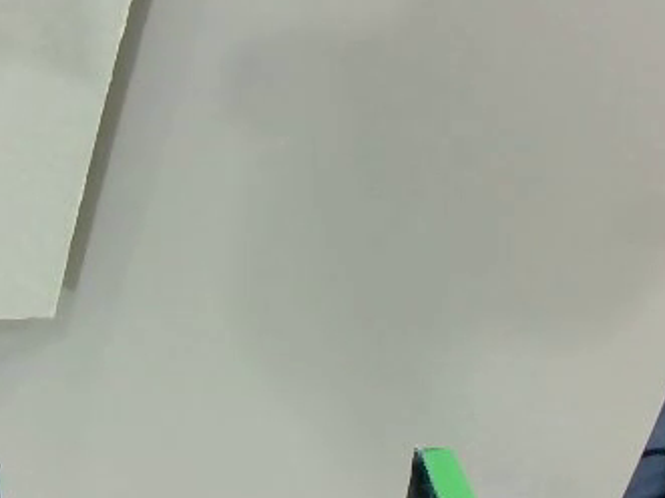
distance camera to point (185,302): 0.326 meters.
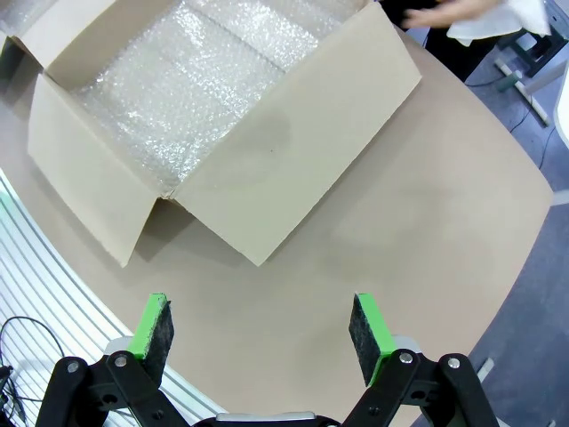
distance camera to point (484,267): 0.408 meters.
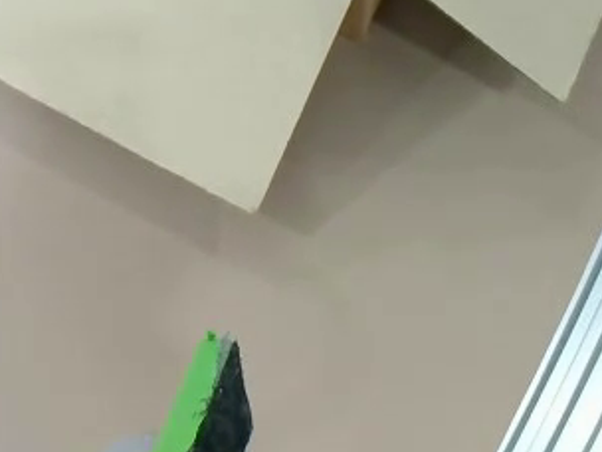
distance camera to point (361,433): 0.387 meters.
